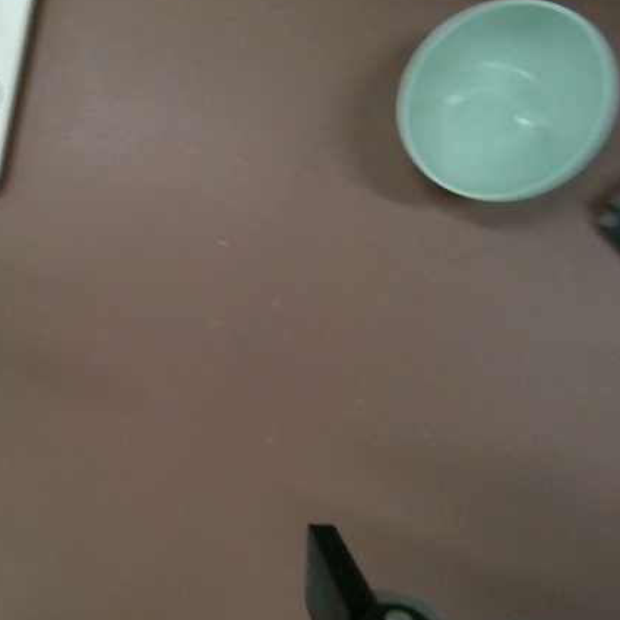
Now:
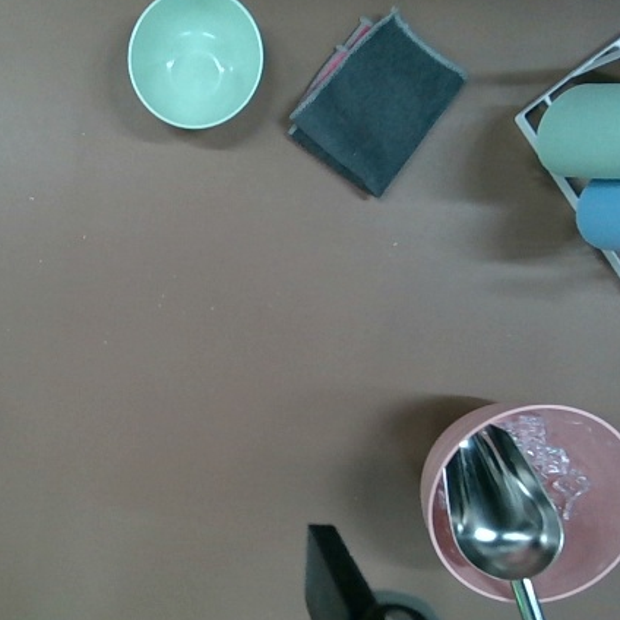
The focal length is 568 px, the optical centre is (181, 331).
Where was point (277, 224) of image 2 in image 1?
[547, 343]
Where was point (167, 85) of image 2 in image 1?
[439, 128]
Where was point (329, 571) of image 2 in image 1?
on the gripper
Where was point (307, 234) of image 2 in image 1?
[590, 366]
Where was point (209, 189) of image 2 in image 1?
[461, 277]
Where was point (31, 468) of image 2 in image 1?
[143, 563]
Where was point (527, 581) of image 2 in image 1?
out of view
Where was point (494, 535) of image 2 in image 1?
out of view
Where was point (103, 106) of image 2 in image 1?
[341, 144]
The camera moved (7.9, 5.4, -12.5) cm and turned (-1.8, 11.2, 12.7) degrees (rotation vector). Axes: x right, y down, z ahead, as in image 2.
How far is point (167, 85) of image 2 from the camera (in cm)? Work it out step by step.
In image 1: (439, 128)
Lens distortion: small
Without the rotation = (439, 128) rotated by (1.8, -11.2, -12.7) degrees = (269, 82)
Disparity in x = 269 - 167 = 102 px
Pixels from centre = 269 - 181 = 88 px
Depth = (focal length * move right - pixels from centre * move ahead) / disparity = (568 * 7.9 - 88 * (-12.5)) / 102 = (4487.2 - (-1100)) / 102 = 5587.2 / 102 = 54.8 cm
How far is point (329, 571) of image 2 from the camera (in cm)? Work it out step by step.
In image 1: it moves with the camera, so can't triangulate
Estimated depth: about 12.3 cm
